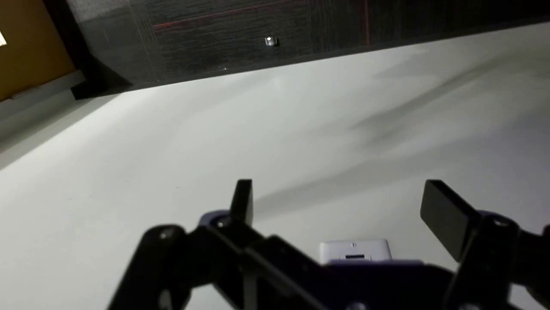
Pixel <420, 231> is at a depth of 0.366 m.
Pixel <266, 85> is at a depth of 0.963 m.
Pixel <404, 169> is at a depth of 0.461 m.
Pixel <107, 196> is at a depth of 0.559 m.
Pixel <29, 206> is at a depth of 0.586 m.
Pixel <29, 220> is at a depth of 0.544 m.
